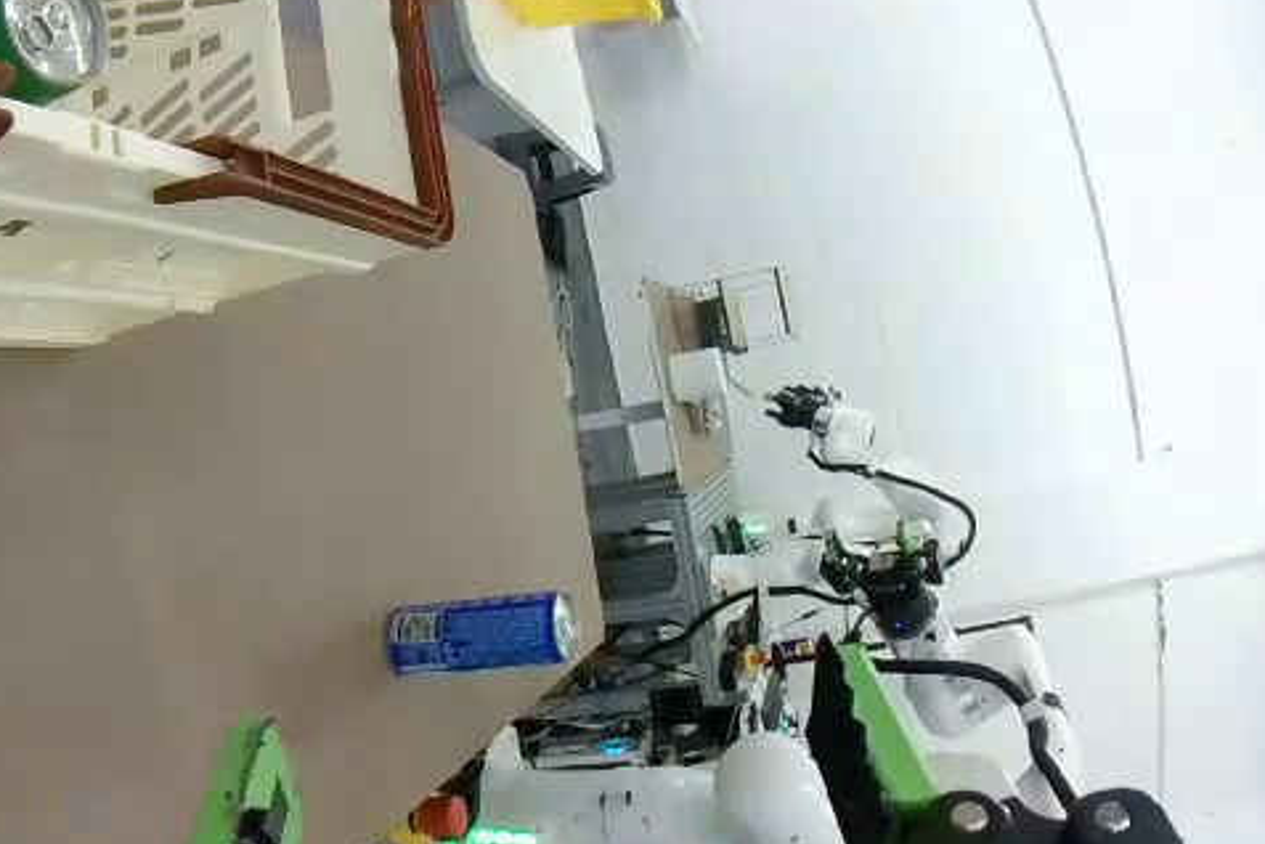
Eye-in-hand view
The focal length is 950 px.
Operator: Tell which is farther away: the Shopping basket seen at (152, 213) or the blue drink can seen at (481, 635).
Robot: blue drink can
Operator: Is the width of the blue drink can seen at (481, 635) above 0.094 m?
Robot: no
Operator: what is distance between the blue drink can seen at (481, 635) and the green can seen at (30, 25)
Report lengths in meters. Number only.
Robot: 0.492
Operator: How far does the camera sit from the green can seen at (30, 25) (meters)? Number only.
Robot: 0.251
